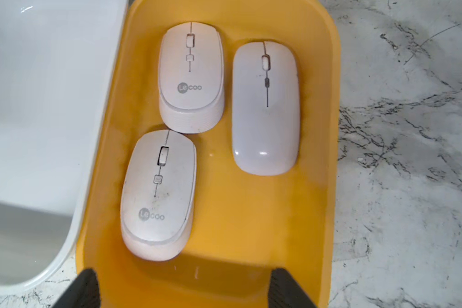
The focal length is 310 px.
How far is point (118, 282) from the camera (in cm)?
22.8
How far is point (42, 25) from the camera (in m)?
0.32
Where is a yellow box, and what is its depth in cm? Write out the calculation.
Position in the image: (324, 183)
Edges: (99, 142), (335, 190)
Apparent size = √((335 − 99)² + (190 − 142)²) = 241 px
True size ≈ 16.0 cm
Distance = focal length × true size ÷ apparent size = 310 × 16.0 ÷ 241 = 20.6 cm
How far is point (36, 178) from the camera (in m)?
0.28
